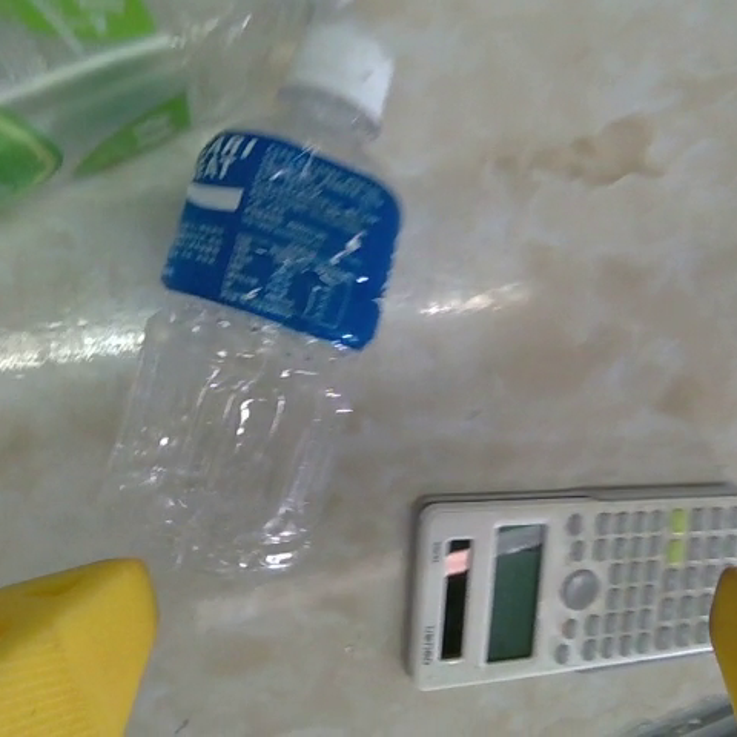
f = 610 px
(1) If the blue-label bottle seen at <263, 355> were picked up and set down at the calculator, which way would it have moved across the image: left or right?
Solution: right
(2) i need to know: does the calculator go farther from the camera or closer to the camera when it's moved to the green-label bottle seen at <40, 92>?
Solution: closer
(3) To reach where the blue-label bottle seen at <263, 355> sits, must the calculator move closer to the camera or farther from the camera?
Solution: closer
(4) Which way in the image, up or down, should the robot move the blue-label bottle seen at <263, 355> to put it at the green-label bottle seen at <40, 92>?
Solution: up
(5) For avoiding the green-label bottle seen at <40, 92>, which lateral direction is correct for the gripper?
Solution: right
